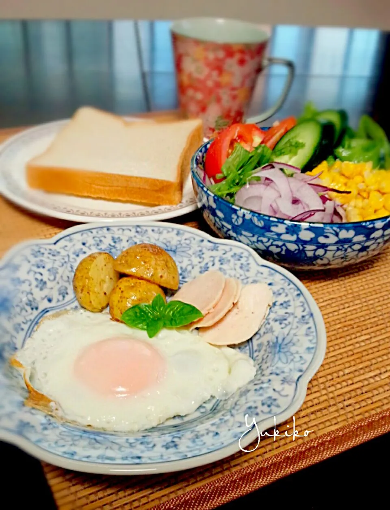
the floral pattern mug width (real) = 100 millimeters
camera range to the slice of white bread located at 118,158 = 556 millimeters
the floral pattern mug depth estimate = 607 millimeters
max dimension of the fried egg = 129 millimeters
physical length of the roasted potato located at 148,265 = 38 millimeters
